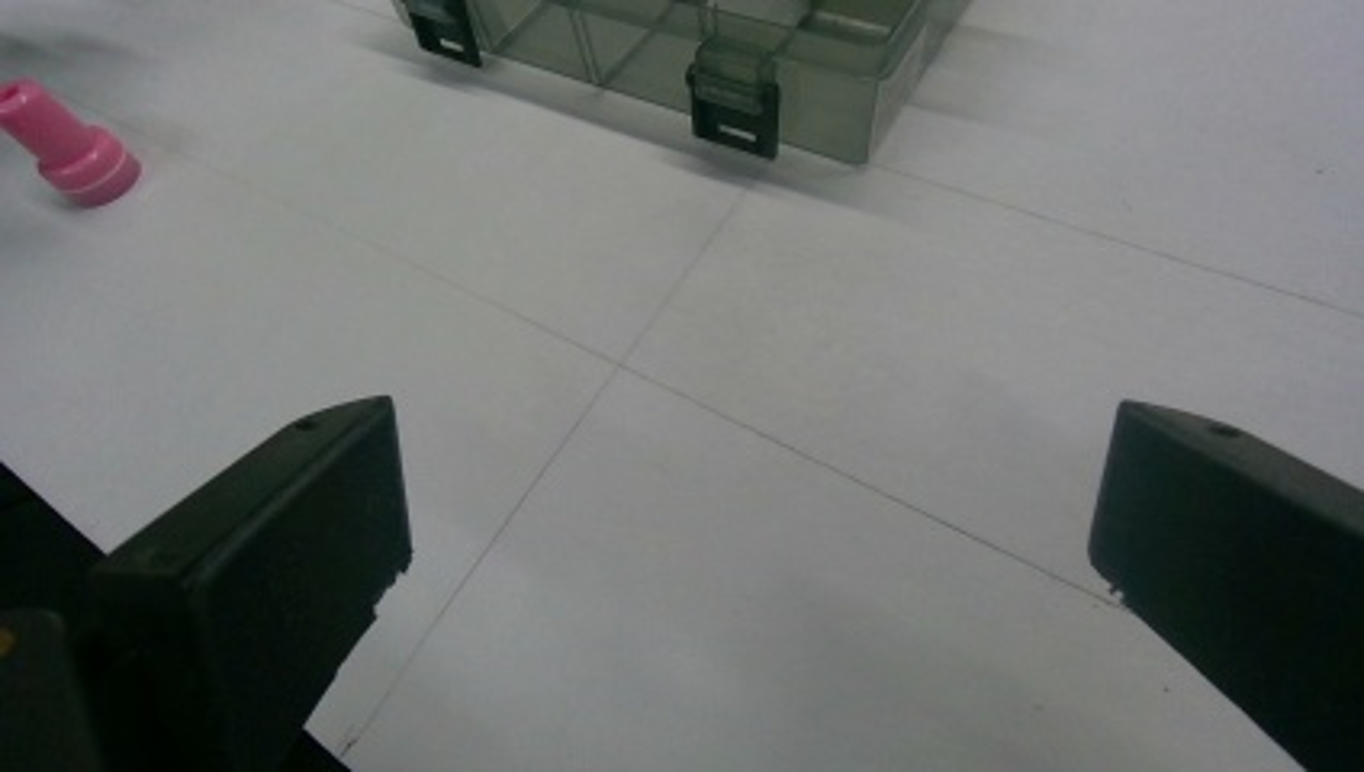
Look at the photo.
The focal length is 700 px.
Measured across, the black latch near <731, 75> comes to 1.0 inches.
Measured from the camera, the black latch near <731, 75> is 7.4 inches away.
